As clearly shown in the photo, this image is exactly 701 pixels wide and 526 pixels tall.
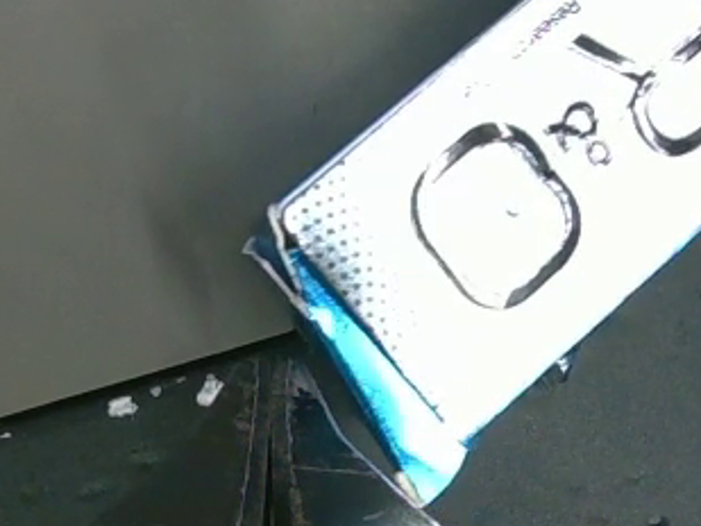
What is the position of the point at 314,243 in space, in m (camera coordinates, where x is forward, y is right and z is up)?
(0.129, -0.006, 0.003)

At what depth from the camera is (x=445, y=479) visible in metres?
0.14

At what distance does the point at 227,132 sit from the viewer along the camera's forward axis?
16.2 centimetres

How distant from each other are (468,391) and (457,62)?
0.05 m

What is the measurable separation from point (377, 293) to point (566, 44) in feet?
0.15

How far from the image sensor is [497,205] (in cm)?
13.6

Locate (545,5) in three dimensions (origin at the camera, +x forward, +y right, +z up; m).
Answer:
(0.134, 0.028, 0.038)

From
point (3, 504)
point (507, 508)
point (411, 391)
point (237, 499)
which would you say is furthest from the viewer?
point (507, 508)

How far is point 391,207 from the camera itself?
0.13 m

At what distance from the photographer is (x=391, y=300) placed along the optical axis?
5.24 inches

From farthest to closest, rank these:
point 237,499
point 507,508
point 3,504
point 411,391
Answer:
point 507,508 > point 3,504 > point 411,391 > point 237,499

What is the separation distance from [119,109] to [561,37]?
0.08 metres

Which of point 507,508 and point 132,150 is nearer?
point 132,150

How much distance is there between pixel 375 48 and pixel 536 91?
4.3cm

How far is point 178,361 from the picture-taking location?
16.3cm

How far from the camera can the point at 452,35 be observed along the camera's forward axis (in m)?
0.17

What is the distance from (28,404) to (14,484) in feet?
0.05

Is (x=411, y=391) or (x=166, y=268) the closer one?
(x=411, y=391)

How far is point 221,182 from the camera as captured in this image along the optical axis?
16.3cm

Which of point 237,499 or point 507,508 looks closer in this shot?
point 237,499

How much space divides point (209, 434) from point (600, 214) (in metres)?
0.07

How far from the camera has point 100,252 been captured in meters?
0.16

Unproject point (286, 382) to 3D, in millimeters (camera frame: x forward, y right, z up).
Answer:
(136, -10, -18)
